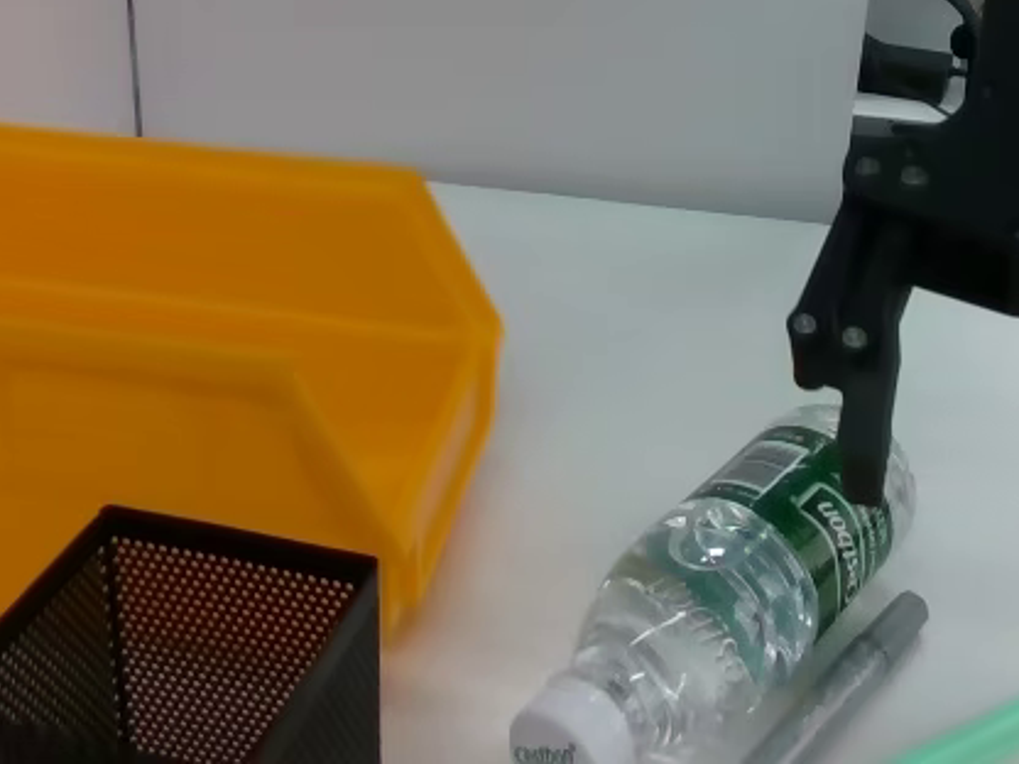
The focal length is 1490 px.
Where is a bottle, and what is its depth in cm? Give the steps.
Position in the image: (709, 615)
Edges: (634, 545), (792, 674)
Size in the image = √((792 − 634)² + (674 − 545)²) = 204 px
Physical size ≈ 6.0 cm
Distance = focal length × physical size ÷ size in the image = 1490 × 6.0 ÷ 204 = 43.8 cm
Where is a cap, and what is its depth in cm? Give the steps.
Position in the image: (571, 726)
Edges: (515, 719), (625, 719)
Size in the image = 625 − 515 = 110 px
Physical size ≈ 3.0 cm
Distance = focal length × physical size ÷ size in the image = 1490 × 3.0 ÷ 110 = 40.6 cm
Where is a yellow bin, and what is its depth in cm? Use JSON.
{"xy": [99, 336], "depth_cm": 41.9}
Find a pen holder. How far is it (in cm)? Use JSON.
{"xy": [175, 640], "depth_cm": 37.6}
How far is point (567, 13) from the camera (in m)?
0.798
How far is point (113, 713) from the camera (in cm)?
38.4
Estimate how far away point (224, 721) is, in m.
0.382
